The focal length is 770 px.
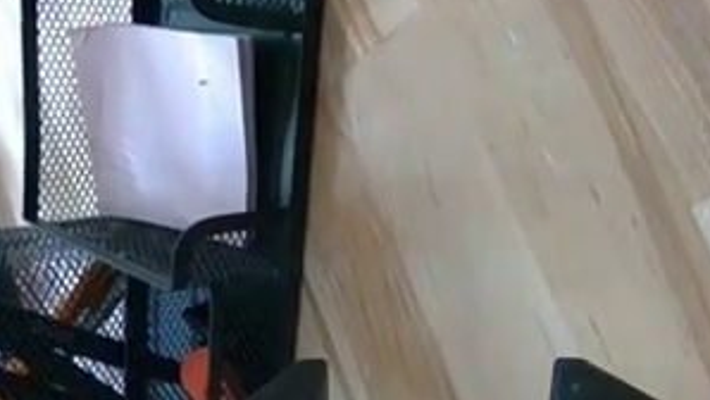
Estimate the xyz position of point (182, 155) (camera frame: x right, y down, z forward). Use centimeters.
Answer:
(-6.2, -1.5, 28.2)

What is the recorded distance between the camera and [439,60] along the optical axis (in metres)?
0.227

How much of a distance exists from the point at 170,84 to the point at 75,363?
10.8cm

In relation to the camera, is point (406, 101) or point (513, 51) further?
point (406, 101)

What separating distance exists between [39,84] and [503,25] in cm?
17.9

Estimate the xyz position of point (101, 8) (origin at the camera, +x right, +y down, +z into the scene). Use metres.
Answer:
(-0.091, -0.068, 0.287)

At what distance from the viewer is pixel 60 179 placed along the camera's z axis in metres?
0.293

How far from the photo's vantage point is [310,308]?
10.74 inches

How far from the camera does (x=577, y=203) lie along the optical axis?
7.82 inches

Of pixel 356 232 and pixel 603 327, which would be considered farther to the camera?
pixel 356 232

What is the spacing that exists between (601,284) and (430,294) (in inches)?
2.24

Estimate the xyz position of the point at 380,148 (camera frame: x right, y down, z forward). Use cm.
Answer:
(0.8, -1.6, 24.5)

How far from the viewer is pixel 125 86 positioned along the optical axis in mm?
285

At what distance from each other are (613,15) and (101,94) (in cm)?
18.4

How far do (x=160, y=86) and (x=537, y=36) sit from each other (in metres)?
0.138

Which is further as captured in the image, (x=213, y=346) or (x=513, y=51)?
(x=213, y=346)

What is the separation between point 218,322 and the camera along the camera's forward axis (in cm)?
27.4

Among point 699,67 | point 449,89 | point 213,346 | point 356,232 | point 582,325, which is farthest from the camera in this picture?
point 213,346

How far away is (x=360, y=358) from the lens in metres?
0.257

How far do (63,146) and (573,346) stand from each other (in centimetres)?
19.8

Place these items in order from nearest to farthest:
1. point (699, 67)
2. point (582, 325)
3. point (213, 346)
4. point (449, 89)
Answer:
1. point (699, 67)
2. point (582, 325)
3. point (449, 89)
4. point (213, 346)

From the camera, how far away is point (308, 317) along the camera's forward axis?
0.274m

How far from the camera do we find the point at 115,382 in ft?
0.965
